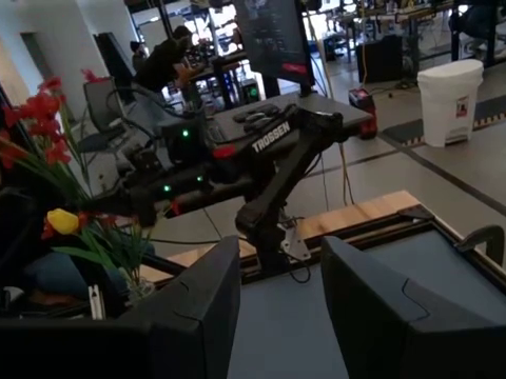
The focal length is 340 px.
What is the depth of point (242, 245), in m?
0.851
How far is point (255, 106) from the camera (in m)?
1.391
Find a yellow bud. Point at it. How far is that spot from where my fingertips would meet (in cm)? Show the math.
Where the fingertips would meet: pixel (284, 249), depth ≈ 10.9 cm
Yellow bud: pixel (63, 221), depth ≈ 53.1 cm
Forward = object depth - fingertip depth = 53.1 - 10.9 = 42.2 cm
Right of the fingertips ≈ -30.2 cm
Down from the fingertips ≈ 2.8 cm
Straight-line distance = sqrt(forward^2 + right^2 + down^2) = sqrt(42.2^2 + (-30.2)^2 + 2.8^2) = 52.0 cm
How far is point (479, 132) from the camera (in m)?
2.982
